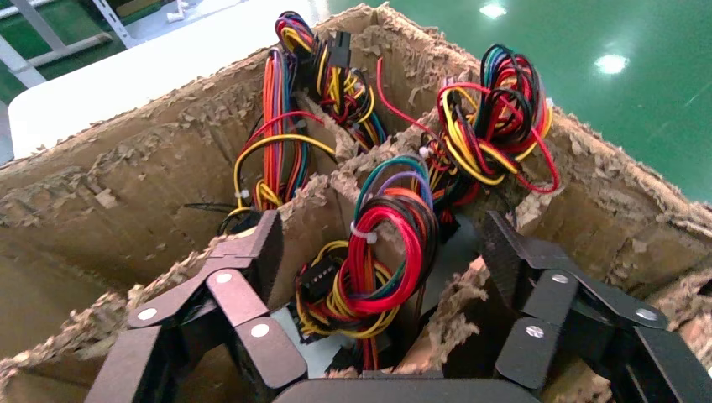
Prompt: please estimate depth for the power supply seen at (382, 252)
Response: 18.9 cm

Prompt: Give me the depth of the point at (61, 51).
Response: 189.1 cm

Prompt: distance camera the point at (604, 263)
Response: 18.6 cm

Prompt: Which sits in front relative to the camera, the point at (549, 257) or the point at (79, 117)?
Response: The point at (549, 257)

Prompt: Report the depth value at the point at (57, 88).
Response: 71.5 cm

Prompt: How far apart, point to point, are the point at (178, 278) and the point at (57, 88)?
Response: 78.1 cm

